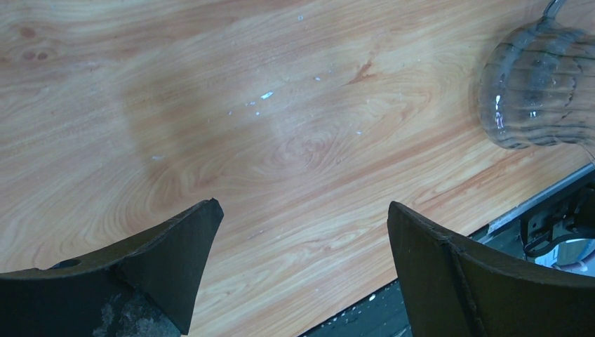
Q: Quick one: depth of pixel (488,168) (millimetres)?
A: about 309 mm
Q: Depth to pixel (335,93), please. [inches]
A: about 8.7 in
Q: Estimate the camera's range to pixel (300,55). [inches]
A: about 8.0 in
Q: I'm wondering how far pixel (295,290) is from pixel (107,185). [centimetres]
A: about 16.4 cm
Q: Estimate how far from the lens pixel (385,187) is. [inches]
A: about 10.4 in
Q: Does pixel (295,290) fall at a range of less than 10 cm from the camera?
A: no
